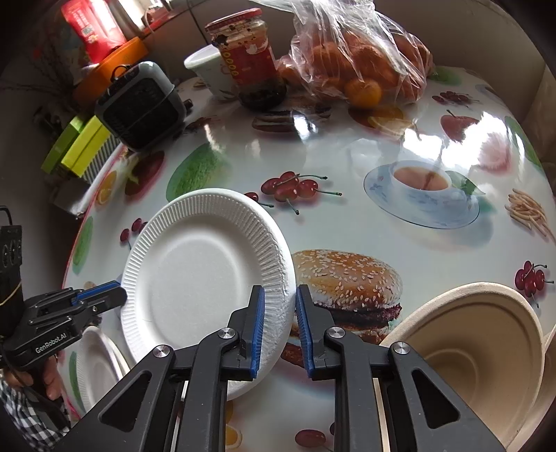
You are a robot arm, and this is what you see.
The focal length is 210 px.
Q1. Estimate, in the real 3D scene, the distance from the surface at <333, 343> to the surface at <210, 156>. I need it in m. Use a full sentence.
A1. The surface at <333, 343> and the surface at <210, 156> are 0.226 m apart.

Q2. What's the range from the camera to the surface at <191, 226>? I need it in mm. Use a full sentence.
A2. From the viewpoint of this photo, the surface at <191, 226> is 180 mm away.

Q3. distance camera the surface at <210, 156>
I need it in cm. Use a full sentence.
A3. Measured from the camera, the surface at <210, 156> is 22.7 cm away.

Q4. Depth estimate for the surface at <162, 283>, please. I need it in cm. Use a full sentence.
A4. Along the camera's viewing axis, the surface at <162, 283> is 17.3 cm out.

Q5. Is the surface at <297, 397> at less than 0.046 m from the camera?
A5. no

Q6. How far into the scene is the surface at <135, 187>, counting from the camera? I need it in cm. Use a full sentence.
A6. In this image, the depth of the surface at <135, 187> is roughly 25.6 cm.

